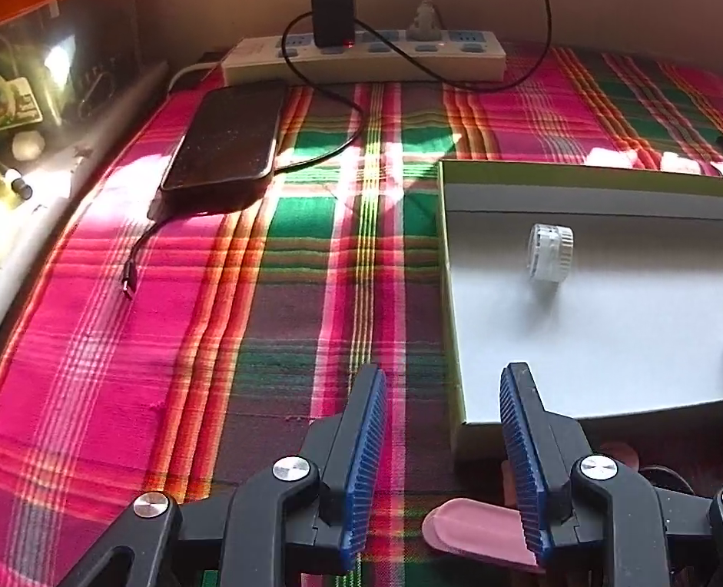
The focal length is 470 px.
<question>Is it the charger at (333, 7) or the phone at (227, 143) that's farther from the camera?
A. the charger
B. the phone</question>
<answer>A</answer>
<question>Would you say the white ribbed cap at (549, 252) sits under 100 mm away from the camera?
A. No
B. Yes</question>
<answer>A</answer>
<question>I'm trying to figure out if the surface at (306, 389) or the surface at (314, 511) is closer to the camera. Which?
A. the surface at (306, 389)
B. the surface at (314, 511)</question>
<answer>B</answer>
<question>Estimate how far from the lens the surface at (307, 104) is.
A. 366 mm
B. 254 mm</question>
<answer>A</answer>
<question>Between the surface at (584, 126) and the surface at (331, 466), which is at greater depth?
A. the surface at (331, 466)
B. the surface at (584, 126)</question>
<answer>B</answer>
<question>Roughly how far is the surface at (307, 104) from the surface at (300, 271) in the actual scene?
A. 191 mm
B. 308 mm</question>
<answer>A</answer>
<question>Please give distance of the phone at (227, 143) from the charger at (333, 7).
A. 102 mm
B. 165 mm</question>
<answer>B</answer>
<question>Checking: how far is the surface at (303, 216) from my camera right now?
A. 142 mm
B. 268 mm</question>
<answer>B</answer>
